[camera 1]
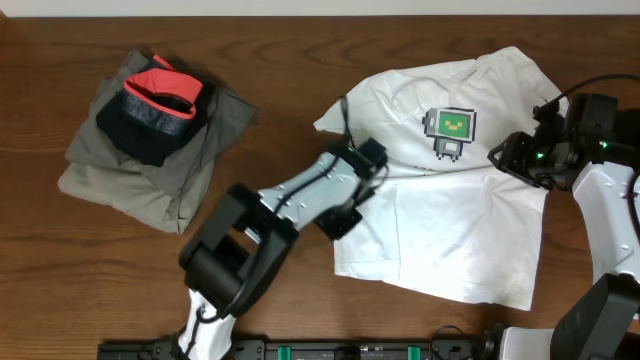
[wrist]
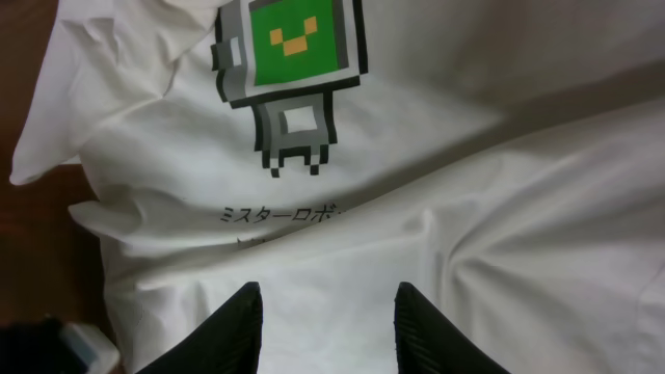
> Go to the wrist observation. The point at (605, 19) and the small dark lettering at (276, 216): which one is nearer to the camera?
point at (605, 19)
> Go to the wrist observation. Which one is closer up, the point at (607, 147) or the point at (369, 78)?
point at (607, 147)
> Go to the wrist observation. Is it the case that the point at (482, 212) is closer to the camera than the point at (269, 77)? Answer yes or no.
Yes.
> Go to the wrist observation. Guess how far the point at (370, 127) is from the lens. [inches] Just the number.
7.9
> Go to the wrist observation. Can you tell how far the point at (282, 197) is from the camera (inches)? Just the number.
9.0
